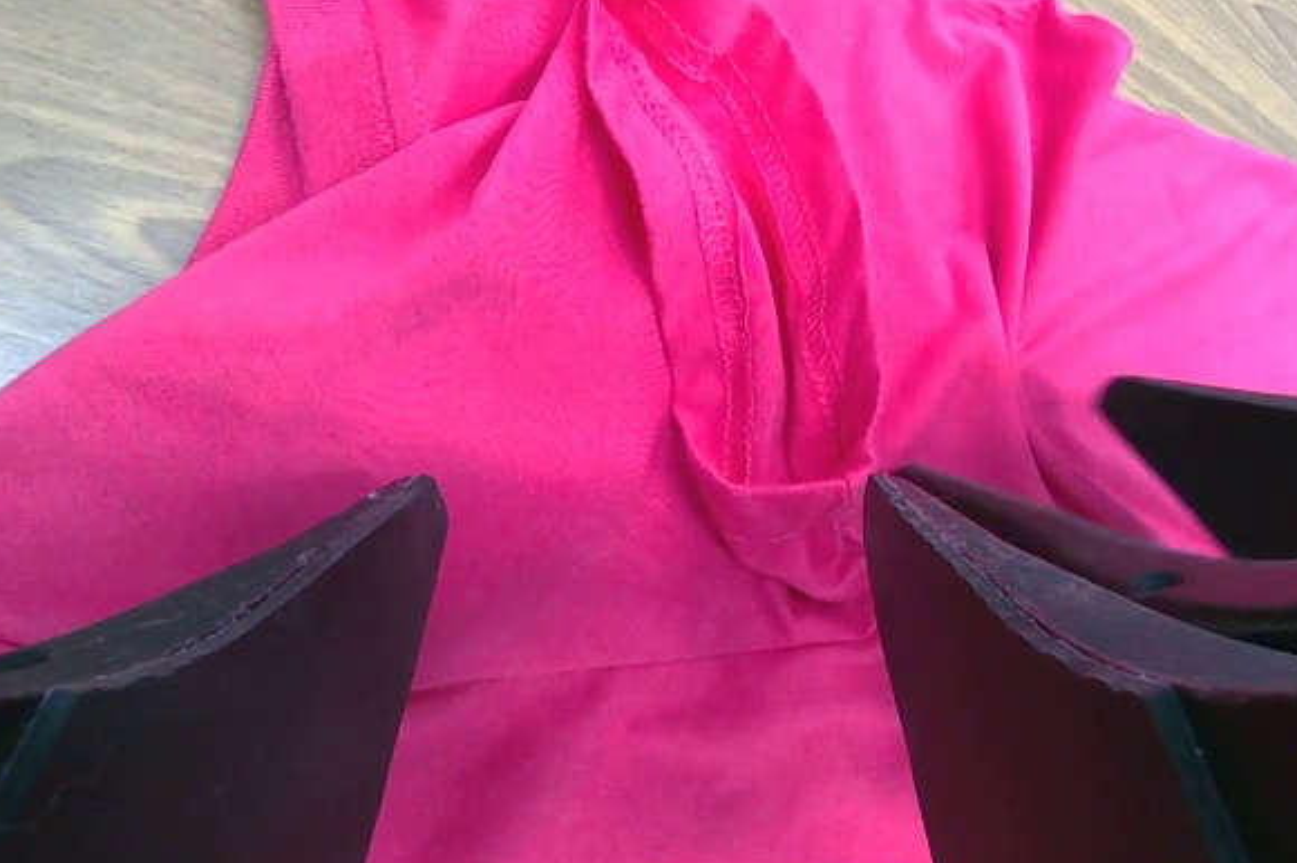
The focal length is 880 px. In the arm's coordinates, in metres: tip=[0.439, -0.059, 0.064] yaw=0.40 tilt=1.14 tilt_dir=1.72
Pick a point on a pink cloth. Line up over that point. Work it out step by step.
Pink cloth: at (683, 191)
Where the gripper would land: (570, 507)
Error right in the picture ≈ 0.022 m
Error up in the picture ≈ 0.070 m
Picture right, in the arm's axes = (cos(yaw), sin(yaw)) = (cos(0.40), sin(0.40)) = (0.921, 0.389)
Picture up, in the arm's axes = (-sin(yaw), cos(yaw)) = (-0.389, 0.921)
Move = error right × picture right + error up × picture up = 0.022 × (0.921, 0.389) + 0.070 × (-0.389, 0.921) = (-0.007, 0.073) m
Target = tip + move = (0.439, -0.059) + (-0.007, 0.073) = (0.432, 0.014) m
Distance to move = √((-0.007)² + 0.073²) = 0.073 m
Lined up before moving (within 0.02 m)? 0.073 ≥ 0.02, so no
